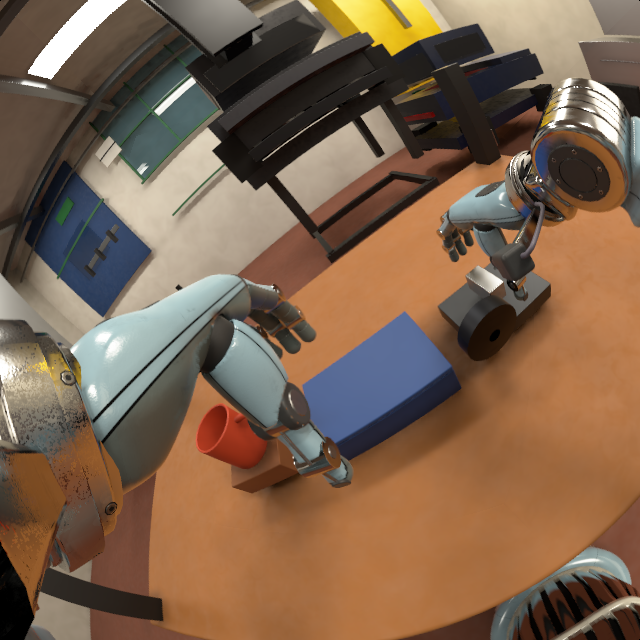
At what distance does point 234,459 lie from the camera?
376 millimetres

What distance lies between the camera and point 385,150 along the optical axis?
13.683ft

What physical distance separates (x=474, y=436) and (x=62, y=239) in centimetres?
630.0

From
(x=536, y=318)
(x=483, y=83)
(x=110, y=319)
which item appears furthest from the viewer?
(x=483, y=83)

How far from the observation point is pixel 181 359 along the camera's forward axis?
7.0cm

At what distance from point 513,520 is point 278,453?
35.2cm

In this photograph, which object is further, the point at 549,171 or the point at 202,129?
the point at 202,129

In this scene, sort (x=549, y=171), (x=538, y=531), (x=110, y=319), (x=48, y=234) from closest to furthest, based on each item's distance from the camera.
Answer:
(x=110, y=319) < (x=549, y=171) < (x=538, y=531) < (x=48, y=234)

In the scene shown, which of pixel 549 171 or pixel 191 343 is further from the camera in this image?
pixel 549 171

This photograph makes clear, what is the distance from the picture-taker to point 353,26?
7.384ft

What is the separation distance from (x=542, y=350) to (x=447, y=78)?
776 mm

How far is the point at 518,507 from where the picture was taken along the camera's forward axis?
0.669ft

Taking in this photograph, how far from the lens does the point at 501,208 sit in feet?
0.600

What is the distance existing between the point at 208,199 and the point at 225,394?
4810 mm

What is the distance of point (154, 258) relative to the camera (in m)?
4.311

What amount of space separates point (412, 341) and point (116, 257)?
17.916 ft

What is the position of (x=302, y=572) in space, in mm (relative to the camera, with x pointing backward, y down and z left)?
(-292, 389, 27)

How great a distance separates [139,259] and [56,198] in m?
2.208

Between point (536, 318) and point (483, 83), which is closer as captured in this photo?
point (536, 318)

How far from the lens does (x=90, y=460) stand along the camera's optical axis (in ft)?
0.116

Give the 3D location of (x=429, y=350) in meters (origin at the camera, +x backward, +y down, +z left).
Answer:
(-0.358, 0.043, -0.153)

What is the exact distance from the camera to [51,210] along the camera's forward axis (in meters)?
2.986

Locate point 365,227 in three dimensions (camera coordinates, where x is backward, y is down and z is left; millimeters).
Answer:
(-2318, -827, -407)
